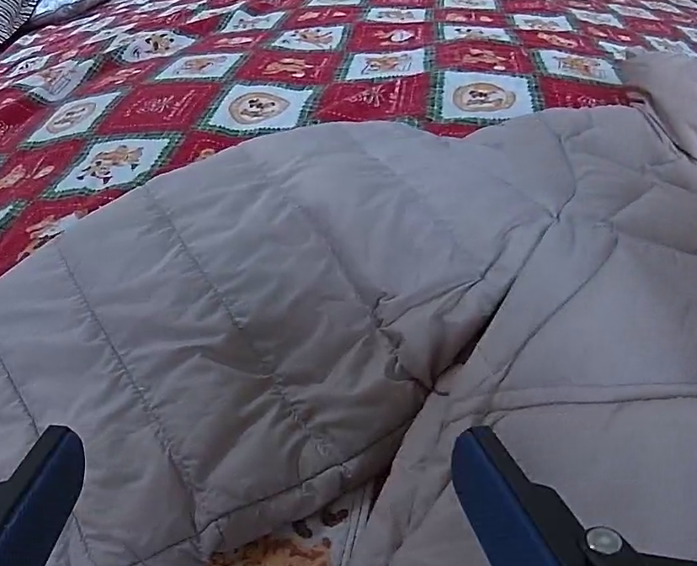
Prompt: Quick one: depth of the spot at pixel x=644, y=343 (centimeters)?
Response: 15.6cm

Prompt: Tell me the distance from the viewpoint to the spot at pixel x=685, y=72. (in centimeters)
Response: 28.0cm

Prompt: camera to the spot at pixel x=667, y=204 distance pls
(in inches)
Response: 9.5in

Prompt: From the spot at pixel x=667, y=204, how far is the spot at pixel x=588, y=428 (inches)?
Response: 6.6in

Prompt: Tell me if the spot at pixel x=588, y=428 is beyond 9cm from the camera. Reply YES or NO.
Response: YES

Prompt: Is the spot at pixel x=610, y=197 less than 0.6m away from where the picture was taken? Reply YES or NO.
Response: YES

